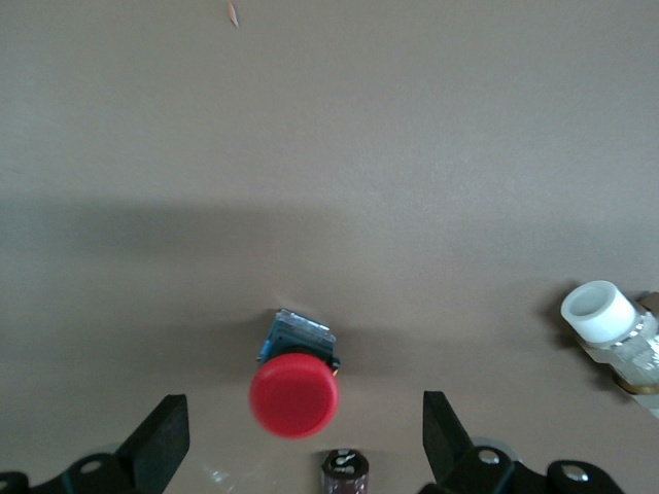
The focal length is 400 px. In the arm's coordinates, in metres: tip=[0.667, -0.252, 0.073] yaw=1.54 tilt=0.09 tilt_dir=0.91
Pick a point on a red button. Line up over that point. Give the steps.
Red button: pixel (295, 394)
Spot straight below the gripper: (307, 391)
Gap right in the image: about -0.006 m
Gap up in the image: about -0.001 m
Image right, in the arm's axes = (cos(yaw), sin(yaw)) = (cos(1.54), sin(1.54)) = (0.031, 1.000)
Image up, in the arm's axes = (-sin(yaw), cos(yaw)) = (-1.000, 0.031)
Move = gap right * image right + gap up * image up = -0.006 * (0.031, 1.000) + (-0.001) * (-1.000, 0.031) = (0.001, -0.006) m
Goal = tip + move = (0.667, -0.252) + (0.001, -0.006) = (0.668, -0.258) m
Distance to move = sqrt(0.001^2 + (-0.006)^2) = 0.006 m
Lined up before moving (within 0.02 m)? 0.006 < 0.02, so yes
